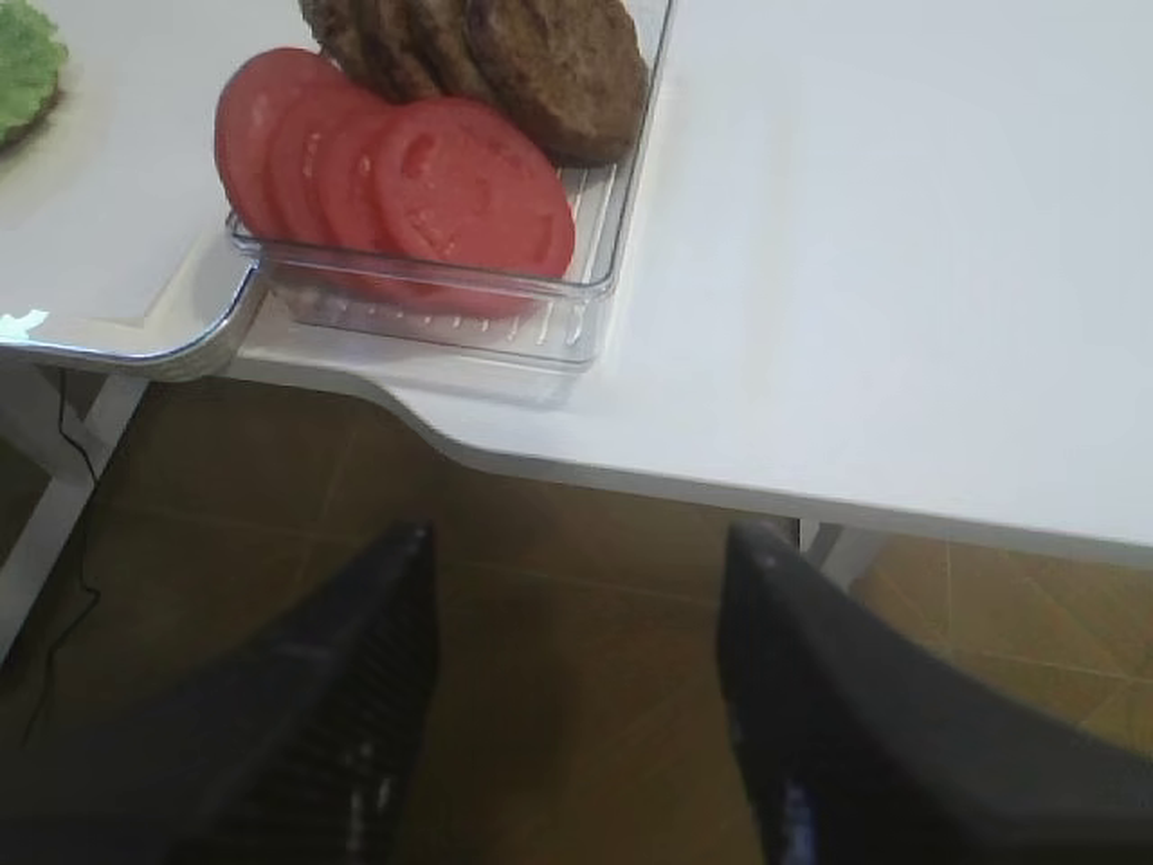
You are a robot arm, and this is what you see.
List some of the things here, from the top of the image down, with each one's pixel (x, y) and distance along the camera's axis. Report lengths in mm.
- brown burger patty: [438, 26], 337 mm
- green lettuce: [31, 58], 390 mm
- brown burger patty: [397, 67], 340 mm
- brown burger patty: [571, 74], 358 mm
- red tomato slice: [249, 109], 303 mm
- red tomato slice: [317, 112], 318 mm
- brown burger patty: [9, 136], 386 mm
- red tomato slice: [454, 181], 327 mm
- red tomato slice: [344, 188], 307 mm
- clear plastic container: [564, 325], 329 mm

